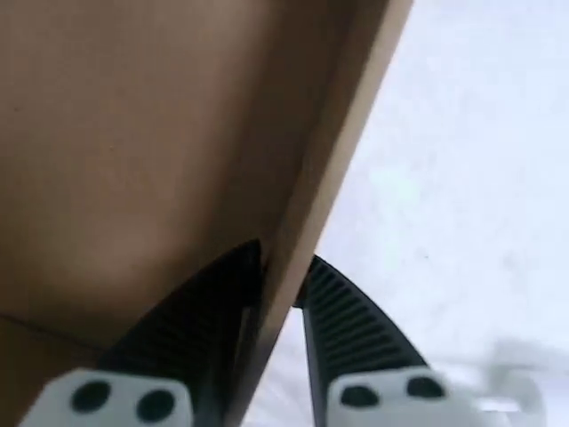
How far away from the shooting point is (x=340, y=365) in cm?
8.8

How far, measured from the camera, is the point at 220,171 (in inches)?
5.50

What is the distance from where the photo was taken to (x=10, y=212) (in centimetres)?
14.5

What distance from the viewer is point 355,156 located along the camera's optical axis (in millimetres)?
147

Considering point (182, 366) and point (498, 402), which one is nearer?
point (182, 366)

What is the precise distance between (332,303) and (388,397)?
3.7 centimetres

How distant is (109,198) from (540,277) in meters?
0.162

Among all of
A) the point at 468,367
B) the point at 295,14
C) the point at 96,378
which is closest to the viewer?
the point at 96,378

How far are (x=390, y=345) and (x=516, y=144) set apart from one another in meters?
0.096

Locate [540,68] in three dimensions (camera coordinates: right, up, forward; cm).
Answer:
(8.6, 5.1, 14.0)

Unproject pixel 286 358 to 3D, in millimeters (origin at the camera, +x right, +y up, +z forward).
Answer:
(-3, -58, 161)

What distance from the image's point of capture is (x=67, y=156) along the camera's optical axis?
13.9cm

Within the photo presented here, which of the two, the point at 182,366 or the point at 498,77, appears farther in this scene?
the point at 498,77

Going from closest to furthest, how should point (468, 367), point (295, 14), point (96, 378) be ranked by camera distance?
point (96, 378) < point (295, 14) < point (468, 367)

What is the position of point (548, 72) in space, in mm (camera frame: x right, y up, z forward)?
(89, 49, 140)

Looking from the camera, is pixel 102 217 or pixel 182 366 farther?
pixel 102 217

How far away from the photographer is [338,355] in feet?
0.297

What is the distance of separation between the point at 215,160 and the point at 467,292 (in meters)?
0.106

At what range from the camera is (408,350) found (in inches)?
3.54

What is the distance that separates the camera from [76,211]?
5.72 inches

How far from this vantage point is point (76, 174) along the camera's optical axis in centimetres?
14.1

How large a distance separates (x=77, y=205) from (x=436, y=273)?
13.5 centimetres

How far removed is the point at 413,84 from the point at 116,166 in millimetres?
108
